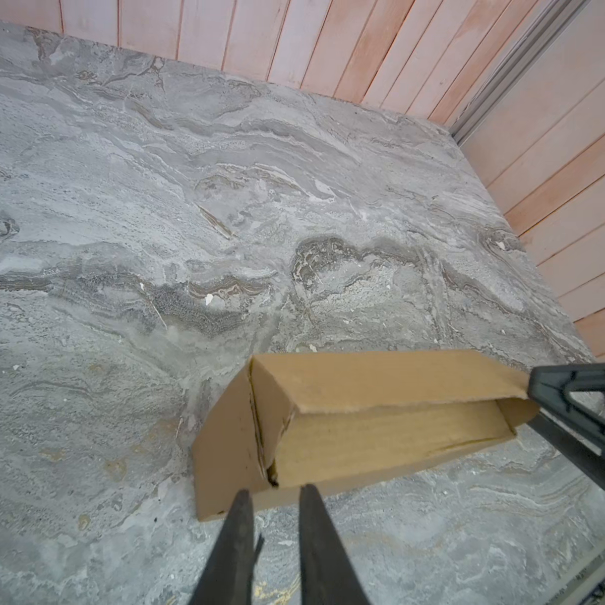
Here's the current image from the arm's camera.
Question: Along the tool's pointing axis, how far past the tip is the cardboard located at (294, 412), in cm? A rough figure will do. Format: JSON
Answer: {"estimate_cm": 3}

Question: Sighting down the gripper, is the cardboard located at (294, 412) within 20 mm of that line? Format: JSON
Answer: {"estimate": true}

